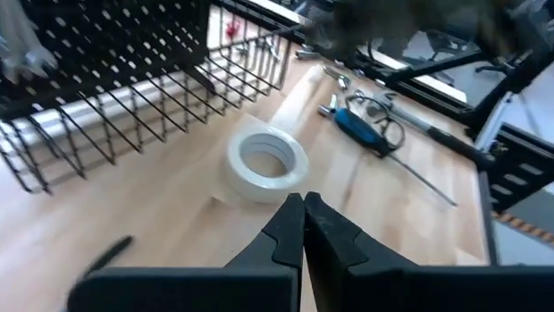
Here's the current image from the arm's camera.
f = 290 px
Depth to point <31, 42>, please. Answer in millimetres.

298 millimeters

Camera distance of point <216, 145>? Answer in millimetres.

441 millimeters

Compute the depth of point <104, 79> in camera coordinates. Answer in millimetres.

404 millimeters

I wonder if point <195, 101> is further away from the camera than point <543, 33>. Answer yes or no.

Yes

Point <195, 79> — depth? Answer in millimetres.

518 millimeters

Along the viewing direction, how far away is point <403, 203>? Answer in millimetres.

465 millimeters

